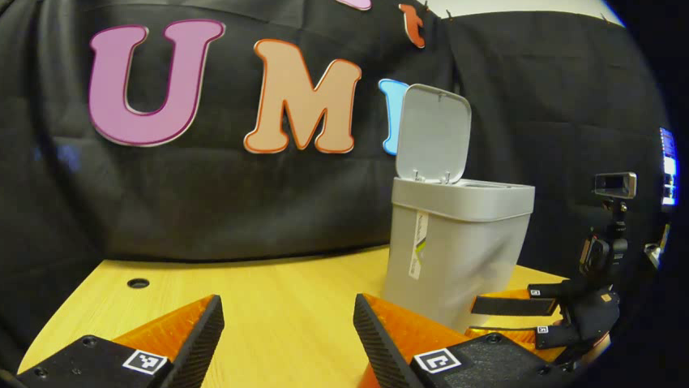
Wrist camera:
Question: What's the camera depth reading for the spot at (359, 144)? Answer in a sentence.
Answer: In this image, the depth of the spot at (359, 144) is roughly 0.688 meters.

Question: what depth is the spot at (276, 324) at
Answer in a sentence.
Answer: In this image, the depth of the spot at (276, 324) is roughly 0.384 meters.

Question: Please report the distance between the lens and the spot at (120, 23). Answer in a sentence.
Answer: The distance between the camera and the spot at (120, 23) comes out to 0.254 meters.

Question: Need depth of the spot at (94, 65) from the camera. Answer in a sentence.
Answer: The depth at the spot at (94, 65) is 0.260 meters.

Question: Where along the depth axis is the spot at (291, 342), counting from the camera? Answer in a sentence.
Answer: Looking through the camera, the spot at (291, 342) is about 0.340 meters away.

